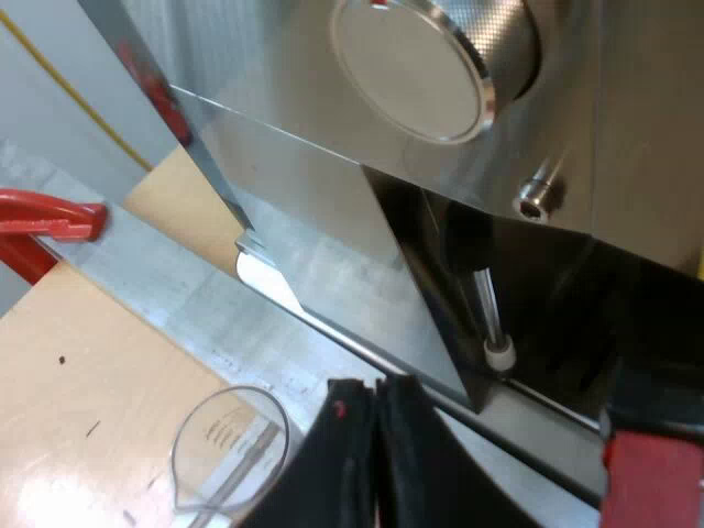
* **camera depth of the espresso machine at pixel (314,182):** 229 millimetres
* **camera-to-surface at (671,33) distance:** 103 millimetres
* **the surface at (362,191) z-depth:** 210 millimetres
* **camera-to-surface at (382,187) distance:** 204 millimetres
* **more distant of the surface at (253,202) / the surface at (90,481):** the surface at (90,481)
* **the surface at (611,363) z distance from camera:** 310 millimetres
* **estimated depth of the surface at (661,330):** 313 millimetres
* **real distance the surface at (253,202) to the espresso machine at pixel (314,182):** 67 millimetres
